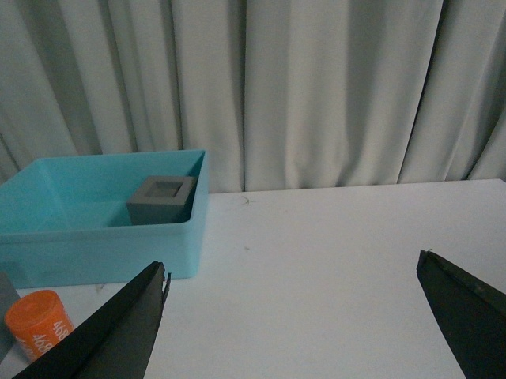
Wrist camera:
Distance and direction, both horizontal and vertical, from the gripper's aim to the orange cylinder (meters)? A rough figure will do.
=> 0.22m left, 0.19m down
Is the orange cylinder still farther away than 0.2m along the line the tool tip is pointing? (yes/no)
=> no
